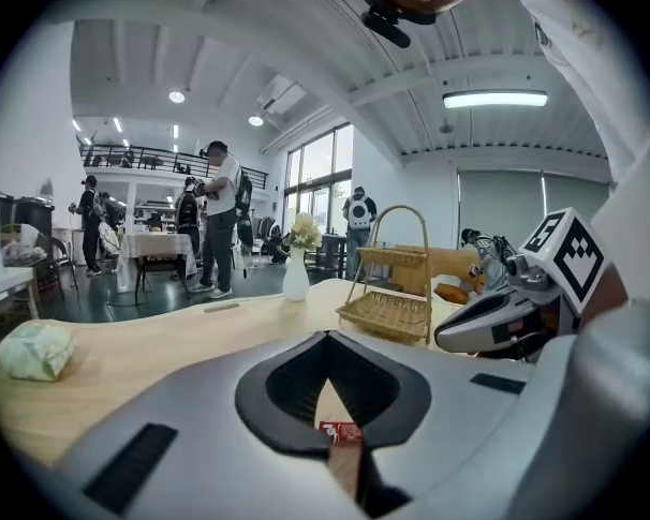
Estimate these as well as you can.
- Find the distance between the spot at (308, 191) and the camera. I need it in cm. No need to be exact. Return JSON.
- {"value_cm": 513}
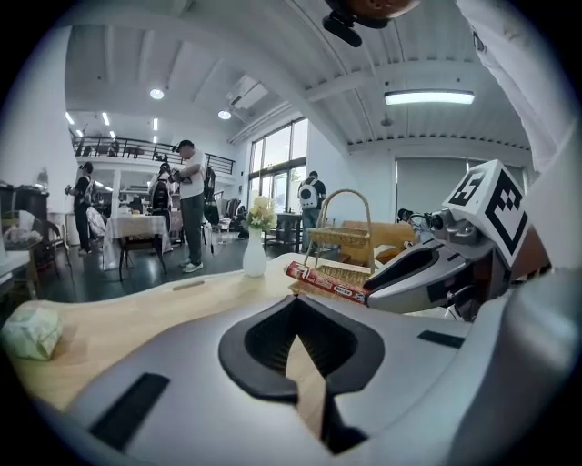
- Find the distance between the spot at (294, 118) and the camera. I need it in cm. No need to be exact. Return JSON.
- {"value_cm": 423}
